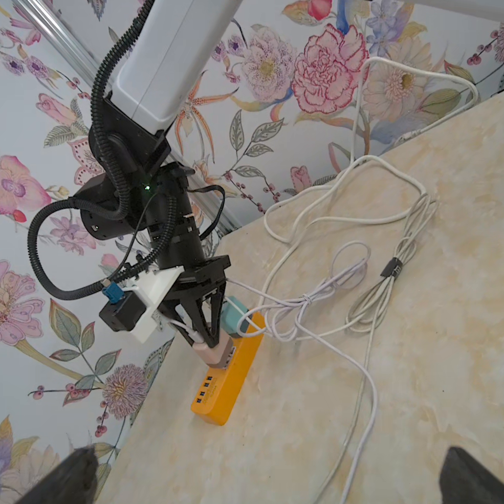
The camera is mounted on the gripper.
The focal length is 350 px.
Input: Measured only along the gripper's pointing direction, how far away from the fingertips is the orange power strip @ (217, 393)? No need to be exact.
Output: 0.29 m
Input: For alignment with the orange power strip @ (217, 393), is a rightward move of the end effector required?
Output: No
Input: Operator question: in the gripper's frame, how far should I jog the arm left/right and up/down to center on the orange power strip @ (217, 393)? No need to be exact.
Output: Left by 0.07 m, down by 0.26 m
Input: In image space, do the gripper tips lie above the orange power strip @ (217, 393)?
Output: No
